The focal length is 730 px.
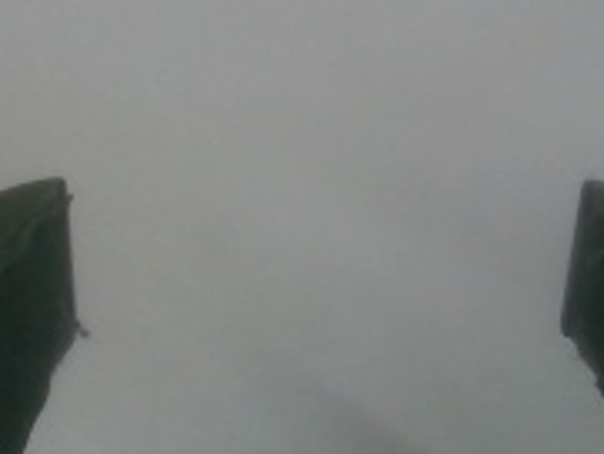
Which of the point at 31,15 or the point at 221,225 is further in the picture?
the point at 31,15

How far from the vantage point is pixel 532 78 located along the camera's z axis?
0.22 meters

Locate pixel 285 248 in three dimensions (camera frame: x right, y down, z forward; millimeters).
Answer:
(-5, 5, 188)

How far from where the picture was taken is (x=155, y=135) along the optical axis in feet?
0.72

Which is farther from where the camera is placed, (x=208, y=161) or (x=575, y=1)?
(x=575, y=1)

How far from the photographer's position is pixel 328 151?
0.21 metres

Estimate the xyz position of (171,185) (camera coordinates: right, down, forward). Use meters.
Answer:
(-0.038, -0.012, 0.206)

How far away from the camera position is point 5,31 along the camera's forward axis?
10.34 inches

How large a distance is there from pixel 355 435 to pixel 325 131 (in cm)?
9.1

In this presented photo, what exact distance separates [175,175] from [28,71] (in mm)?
81

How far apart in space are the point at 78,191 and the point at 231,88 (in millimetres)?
58

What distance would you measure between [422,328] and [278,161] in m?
0.07

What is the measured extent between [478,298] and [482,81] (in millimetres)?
76

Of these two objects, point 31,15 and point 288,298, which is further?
point 31,15

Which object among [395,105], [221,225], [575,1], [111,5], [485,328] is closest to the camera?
[485,328]

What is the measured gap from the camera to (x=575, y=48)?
0.22 m

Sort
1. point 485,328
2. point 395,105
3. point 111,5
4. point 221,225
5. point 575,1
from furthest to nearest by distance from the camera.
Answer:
point 111,5
point 575,1
point 395,105
point 221,225
point 485,328

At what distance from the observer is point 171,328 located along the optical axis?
0.582ft

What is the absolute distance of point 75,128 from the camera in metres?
0.23

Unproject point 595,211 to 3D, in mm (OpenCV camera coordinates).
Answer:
(36, -2, 92)

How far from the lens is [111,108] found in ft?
0.75

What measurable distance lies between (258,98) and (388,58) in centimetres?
4.4

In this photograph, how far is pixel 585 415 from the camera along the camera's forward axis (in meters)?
0.16
